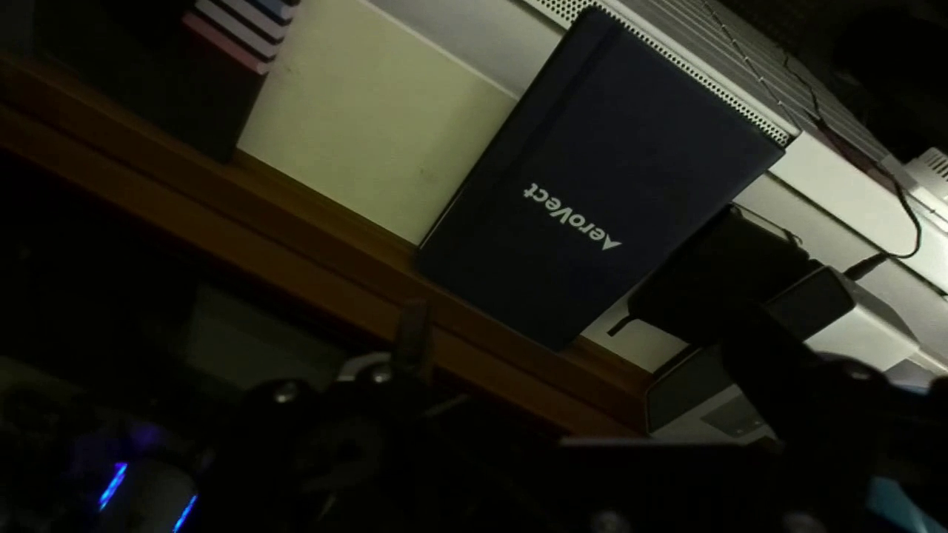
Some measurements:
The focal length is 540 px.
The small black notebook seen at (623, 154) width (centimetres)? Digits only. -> 14.1
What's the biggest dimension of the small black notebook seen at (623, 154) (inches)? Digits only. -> 8.5
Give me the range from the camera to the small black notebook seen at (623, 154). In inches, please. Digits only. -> 12.9
